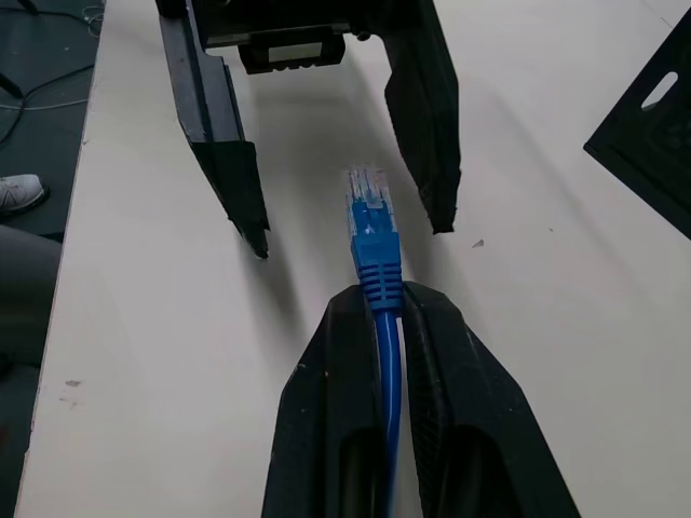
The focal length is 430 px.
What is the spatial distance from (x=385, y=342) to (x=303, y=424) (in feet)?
0.11

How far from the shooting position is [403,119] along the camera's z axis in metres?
0.14

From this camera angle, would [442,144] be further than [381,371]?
Yes

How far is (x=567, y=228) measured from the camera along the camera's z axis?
0.20 meters

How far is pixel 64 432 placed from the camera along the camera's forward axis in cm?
12.8

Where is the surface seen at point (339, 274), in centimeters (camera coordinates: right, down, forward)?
(0.0, 0.6, 16.5)

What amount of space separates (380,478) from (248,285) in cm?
10.7

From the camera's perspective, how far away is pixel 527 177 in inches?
8.27

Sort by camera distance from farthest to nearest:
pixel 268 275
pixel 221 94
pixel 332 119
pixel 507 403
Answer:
pixel 332 119 > pixel 268 275 > pixel 221 94 > pixel 507 403

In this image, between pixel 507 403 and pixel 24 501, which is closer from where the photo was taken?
pixel 507 403

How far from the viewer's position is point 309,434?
0.06m

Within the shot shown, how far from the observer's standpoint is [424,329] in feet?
0.25

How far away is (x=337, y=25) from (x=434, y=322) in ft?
0.34

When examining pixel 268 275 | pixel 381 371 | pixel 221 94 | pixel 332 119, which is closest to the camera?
pixel 381 371

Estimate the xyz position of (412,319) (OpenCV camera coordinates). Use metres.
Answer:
(0.014, 0.012, 0.083)

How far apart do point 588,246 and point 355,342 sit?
0.538ft

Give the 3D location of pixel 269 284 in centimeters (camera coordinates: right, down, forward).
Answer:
(-2.6, 0.9, 16.0)

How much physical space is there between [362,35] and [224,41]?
0.168 feet

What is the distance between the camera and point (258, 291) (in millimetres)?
158

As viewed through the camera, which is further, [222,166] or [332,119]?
[332,119]

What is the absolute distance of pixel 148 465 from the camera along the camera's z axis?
126mm

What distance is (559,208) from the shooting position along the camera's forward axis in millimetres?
202

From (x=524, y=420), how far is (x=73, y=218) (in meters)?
0.17
